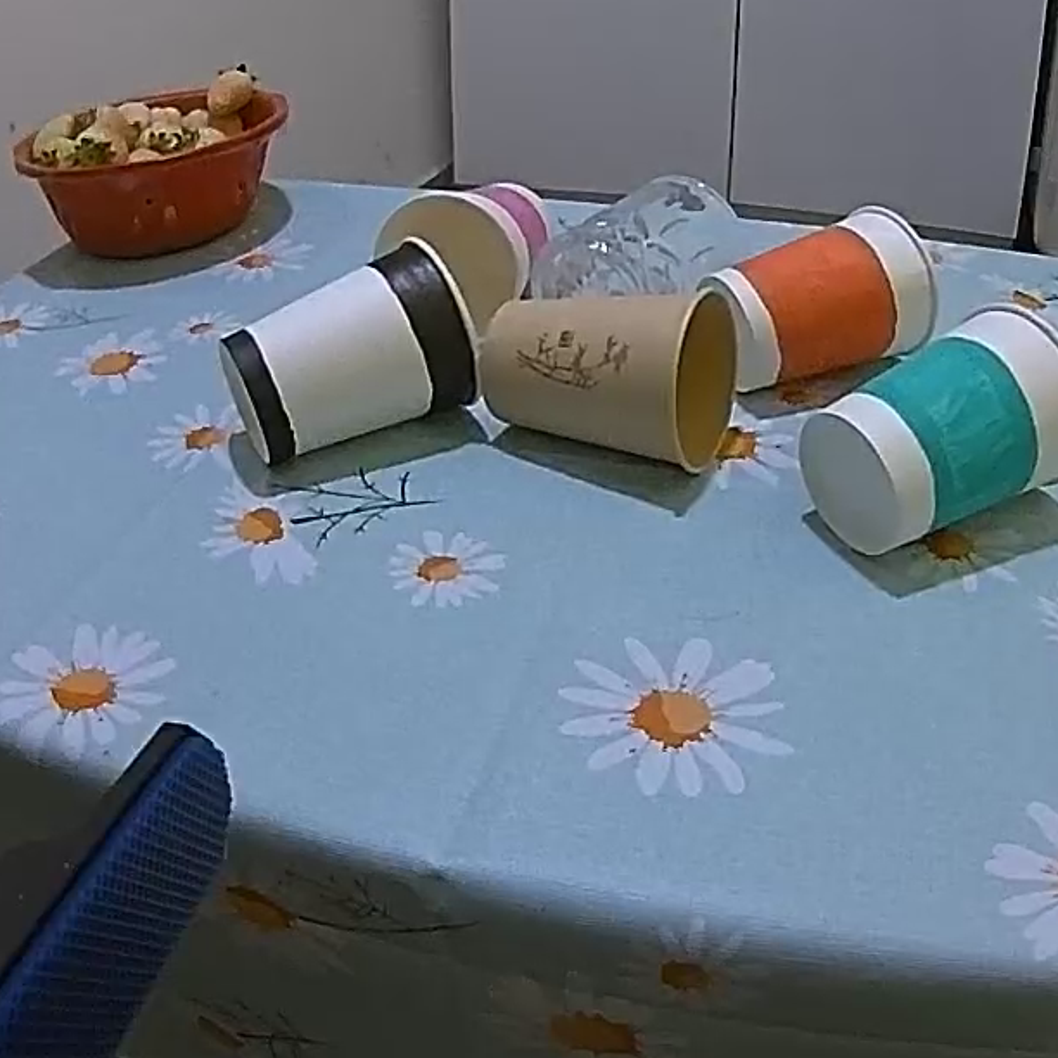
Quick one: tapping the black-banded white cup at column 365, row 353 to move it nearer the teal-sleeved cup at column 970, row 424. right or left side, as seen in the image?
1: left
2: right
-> 1
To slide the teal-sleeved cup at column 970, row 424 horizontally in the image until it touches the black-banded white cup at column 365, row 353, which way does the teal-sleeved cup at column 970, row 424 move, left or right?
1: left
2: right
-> 1
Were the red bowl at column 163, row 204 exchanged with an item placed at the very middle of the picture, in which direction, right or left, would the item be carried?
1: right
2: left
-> 2
